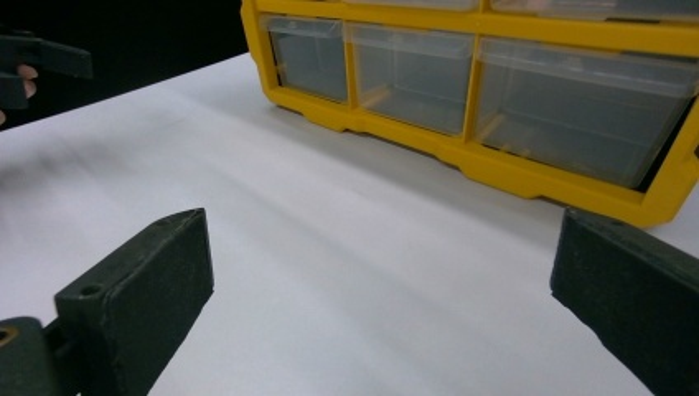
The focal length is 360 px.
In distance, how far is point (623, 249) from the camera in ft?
0.24

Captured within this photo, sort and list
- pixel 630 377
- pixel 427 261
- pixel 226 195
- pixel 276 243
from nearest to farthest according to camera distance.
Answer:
pixel 630 377, pixel 427 261, pixel 276 243, pixel 226 195

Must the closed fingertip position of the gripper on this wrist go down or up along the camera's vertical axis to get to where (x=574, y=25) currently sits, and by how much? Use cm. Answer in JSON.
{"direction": "up", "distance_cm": 10.0}

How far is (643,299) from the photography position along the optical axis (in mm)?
69

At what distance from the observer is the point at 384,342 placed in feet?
0.60

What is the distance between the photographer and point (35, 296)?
23.3 cm

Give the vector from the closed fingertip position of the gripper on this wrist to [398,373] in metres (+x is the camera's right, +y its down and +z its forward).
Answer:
(0.015, 0.077, 0.058)

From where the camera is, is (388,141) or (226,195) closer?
(226,195)

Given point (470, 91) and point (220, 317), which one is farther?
point (470, 91)

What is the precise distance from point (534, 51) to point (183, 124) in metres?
0.38

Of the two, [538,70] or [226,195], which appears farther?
[226,195]

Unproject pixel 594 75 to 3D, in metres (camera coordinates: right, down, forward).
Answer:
(0.135, -0.067, 0.196)

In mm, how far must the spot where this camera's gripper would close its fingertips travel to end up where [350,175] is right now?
195

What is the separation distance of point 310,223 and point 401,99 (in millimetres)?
137

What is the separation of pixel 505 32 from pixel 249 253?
0.22m

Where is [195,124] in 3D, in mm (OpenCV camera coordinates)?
(-182, -86, 423)

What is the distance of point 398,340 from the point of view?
0.18 m

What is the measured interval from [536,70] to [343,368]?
0.661ft

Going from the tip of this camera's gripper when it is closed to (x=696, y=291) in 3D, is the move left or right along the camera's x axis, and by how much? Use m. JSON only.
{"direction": "right", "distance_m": 0.050}

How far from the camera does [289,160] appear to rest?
0.34m

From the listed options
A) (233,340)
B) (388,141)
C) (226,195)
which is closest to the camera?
(233,340)

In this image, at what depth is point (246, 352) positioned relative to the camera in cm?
18.8

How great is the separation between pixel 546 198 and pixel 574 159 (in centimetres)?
3.4

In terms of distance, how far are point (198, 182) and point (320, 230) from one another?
139 mm

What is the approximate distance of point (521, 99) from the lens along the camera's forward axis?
24.1cm

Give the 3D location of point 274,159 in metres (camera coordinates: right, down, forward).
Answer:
(-0.070, -0.036, 0.340)

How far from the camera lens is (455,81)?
26.8 centimetres
